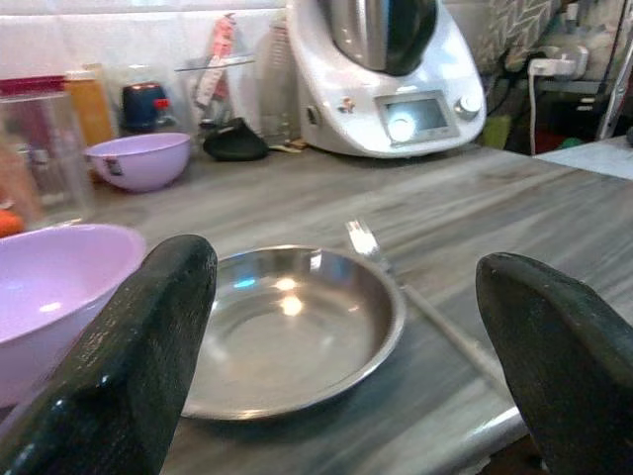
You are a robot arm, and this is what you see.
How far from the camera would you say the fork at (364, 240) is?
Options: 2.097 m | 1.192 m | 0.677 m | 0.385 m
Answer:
0.385 m
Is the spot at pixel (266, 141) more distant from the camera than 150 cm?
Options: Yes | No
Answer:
No
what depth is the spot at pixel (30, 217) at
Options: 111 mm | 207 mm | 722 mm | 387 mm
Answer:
387 mm
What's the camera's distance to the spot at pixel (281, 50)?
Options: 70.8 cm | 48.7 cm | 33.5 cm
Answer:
70.8 cm
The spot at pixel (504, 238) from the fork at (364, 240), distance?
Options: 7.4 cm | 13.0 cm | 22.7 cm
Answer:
13.0 cm
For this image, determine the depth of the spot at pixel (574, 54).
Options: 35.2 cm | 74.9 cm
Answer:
74.9 cm
